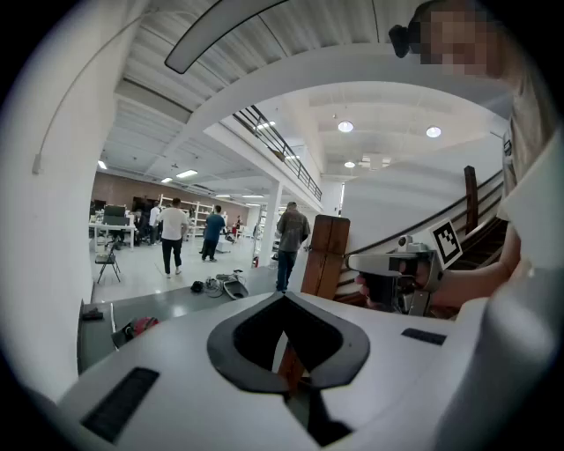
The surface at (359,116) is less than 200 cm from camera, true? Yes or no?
no
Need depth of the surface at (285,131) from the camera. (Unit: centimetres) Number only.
473.7
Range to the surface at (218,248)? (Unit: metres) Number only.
5.210
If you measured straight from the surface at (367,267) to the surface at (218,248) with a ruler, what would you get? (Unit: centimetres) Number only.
580.0
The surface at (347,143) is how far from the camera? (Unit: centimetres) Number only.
568.0
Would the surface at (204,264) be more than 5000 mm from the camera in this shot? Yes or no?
no
